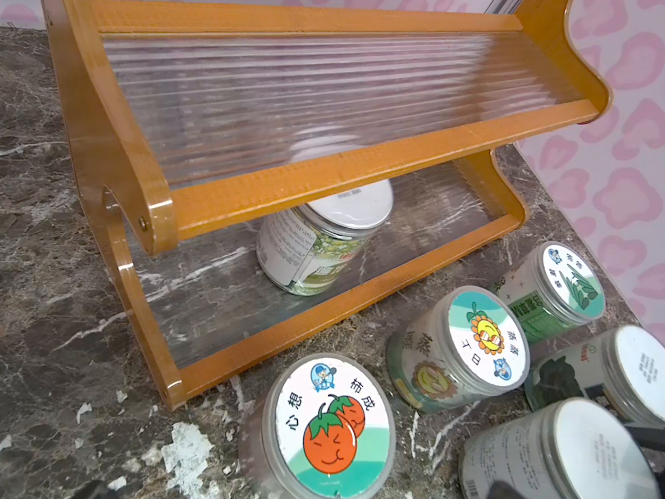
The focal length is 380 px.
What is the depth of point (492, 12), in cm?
67.7
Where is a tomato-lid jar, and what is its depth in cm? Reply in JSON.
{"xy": [318, 431], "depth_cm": 22.1}
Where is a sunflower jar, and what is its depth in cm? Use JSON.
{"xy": [457, 355], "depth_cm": 28.6}
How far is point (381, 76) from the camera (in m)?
0.282
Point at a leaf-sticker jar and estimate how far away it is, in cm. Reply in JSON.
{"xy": [551, 290], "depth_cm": 36.2}
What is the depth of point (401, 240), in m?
0.438
